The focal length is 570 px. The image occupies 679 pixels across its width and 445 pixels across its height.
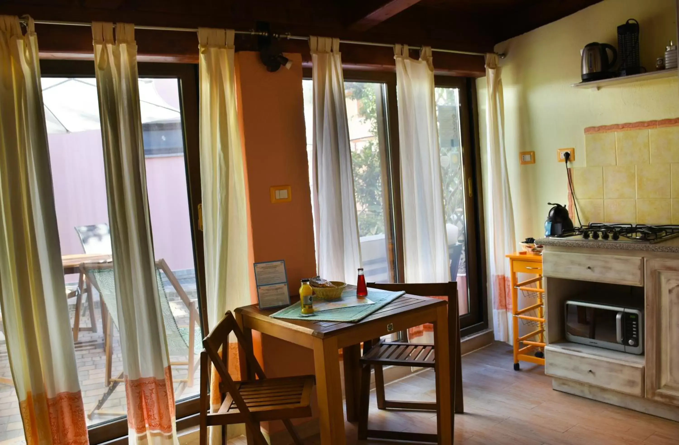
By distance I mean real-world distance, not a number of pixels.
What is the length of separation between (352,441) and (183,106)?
6.48 feet

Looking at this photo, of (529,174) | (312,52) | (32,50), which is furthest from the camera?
(529,174)

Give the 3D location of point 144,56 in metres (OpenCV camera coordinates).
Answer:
(-0.94, -0.80, 2.73)

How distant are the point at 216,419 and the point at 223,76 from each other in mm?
1618

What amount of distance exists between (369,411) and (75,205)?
6.39 ft

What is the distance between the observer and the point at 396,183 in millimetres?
3777

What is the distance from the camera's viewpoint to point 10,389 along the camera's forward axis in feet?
8.50

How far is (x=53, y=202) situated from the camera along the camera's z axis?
244 cm

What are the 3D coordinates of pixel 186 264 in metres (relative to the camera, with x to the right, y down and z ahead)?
(-0.82, 0.22, 3.02)

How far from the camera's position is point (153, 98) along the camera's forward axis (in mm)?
2914

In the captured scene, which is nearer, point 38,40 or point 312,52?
point 38,40

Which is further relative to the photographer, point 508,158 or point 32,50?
point 508,158

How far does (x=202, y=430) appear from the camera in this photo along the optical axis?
229cm

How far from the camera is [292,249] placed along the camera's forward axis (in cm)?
305

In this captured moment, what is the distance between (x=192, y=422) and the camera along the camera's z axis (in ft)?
9.79

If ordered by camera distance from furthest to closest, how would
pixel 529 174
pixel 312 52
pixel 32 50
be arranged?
1. pixel 529 174
2. pixel 312 52
3. pixel 32 50

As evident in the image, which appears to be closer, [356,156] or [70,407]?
[70,407]

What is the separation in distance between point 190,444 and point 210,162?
56.9 inches

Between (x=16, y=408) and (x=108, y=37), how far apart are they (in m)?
1.74

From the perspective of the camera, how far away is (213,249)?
9.27 ft

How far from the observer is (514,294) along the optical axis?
3764 millimetres

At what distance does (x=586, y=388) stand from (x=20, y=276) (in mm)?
2959

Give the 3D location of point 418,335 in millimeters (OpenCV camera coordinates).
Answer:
(508, 733, 3660)
